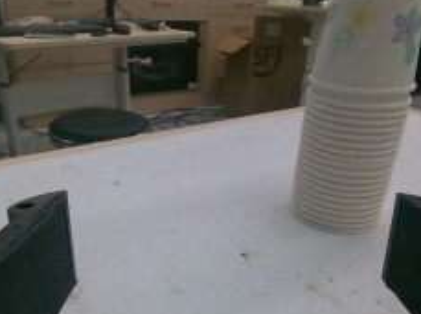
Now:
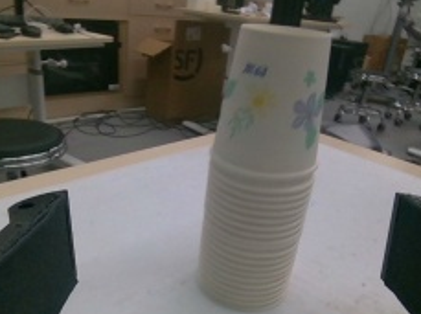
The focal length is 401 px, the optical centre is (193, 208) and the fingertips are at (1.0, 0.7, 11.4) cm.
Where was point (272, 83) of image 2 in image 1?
out of view
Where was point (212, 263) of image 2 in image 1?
[307, 185]
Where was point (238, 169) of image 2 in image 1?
[336, 88]
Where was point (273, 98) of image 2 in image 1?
[374, 13]
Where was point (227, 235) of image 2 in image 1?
[323, 155]
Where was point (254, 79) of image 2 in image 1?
out of view
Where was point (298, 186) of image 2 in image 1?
[396, 103]
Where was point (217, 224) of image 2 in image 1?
[314, 146]
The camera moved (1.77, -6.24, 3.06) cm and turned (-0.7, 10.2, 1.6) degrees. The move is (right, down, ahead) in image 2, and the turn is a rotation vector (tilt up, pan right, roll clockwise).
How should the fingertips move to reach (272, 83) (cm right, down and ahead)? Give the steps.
In image 1: out of view, so can't triangulate
Depth ≈ 22.5 cm
Right of the camera = (x - centre x) * depth / focal length = (272 - 193) * 22.5 / 401 = 4.4 cm
Down from the camera = (y - centre y) * depth / focal length = (83 - 208) * 22.5 / 401 = -7.0 cm
Offset = (right, down, depth) - fingertips = (4.4, -7.0, 22.5) - (1.0, 0.7, 11.4) = (3.4, -7.7, 11.1) cm
Is that point where the fingertips would close? no
